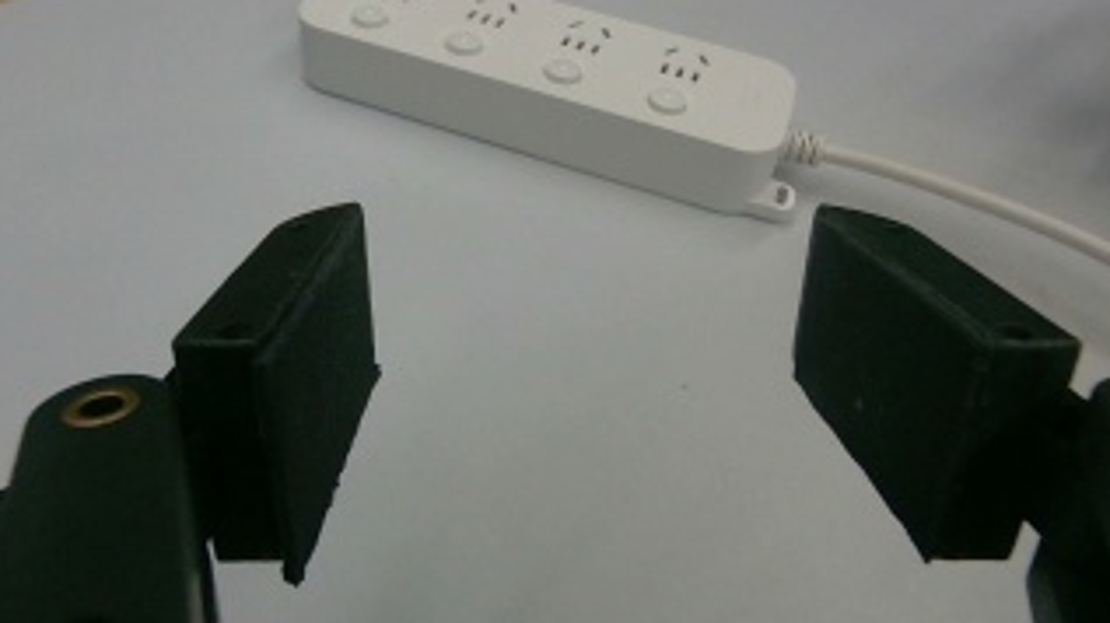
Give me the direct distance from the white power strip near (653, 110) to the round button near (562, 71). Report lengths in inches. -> 1.5in
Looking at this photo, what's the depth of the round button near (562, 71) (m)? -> 0.297m
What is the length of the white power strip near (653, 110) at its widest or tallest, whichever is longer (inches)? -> 7.9in
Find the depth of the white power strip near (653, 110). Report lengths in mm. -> 289mm
